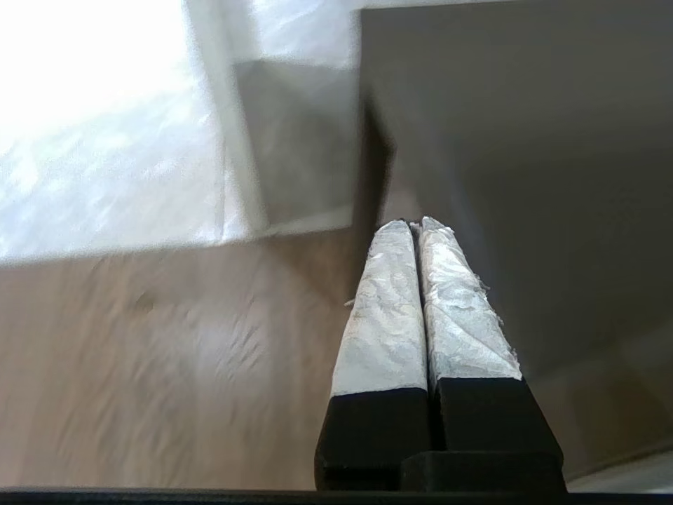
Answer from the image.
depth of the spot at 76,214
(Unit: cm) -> Its depth is about 100.9 centimetres.
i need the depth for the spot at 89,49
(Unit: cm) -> Maybe 130.8 centimetres.
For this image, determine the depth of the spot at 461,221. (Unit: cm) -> I'd say 28.1 centimetres.
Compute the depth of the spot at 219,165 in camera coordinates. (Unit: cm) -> Maybe 108.1 centimetres.
